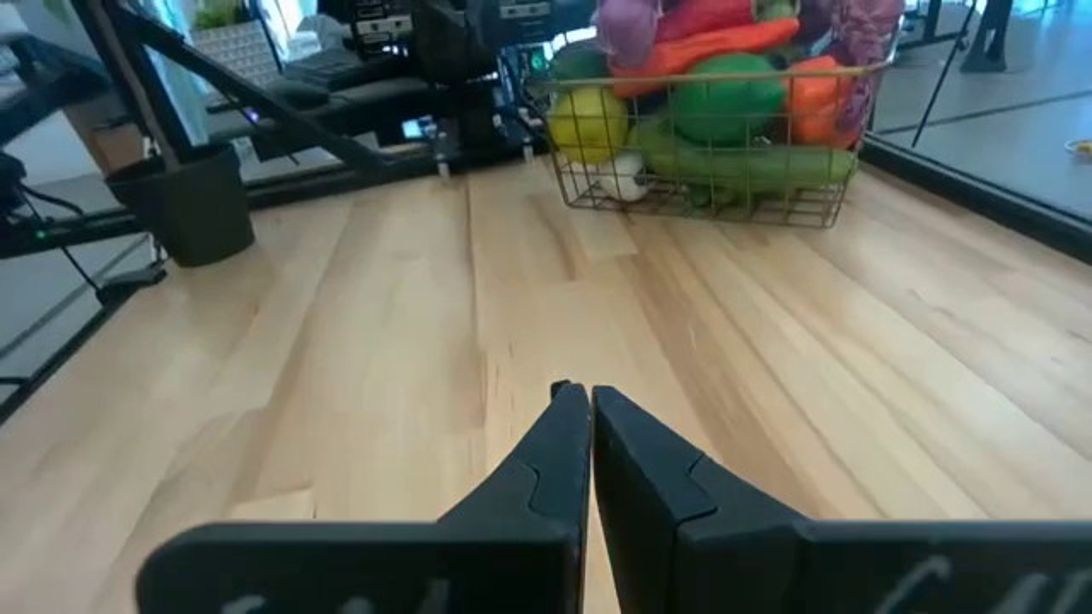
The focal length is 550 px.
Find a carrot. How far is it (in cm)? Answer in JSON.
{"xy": [744, 40], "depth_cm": 42.5}
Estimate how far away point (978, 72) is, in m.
3.53
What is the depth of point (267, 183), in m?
0.74
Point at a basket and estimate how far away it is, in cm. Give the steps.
Location: (768, 178)
Endpoints: (552, 164), (860, 139)
Apparent size = √((860 − 552)² + (164 − 139)²) = 309 px
True size ≈ 26.2 cm
Depth = focal length × true size ÷ apparent size = 550 × 26.2 ÷ 309 = 46.6 cm
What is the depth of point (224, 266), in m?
0.55
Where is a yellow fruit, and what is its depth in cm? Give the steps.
Location: (589, 121)
Endpoints: (548, 125), (627, 125)
Apparent size = 627 − 548 = 79 px
True size ≈ 6.9 cm
Depth = focal length × true size ÷ apparent size = 550 × 6.9 ÷ 79 = 48.0 cm
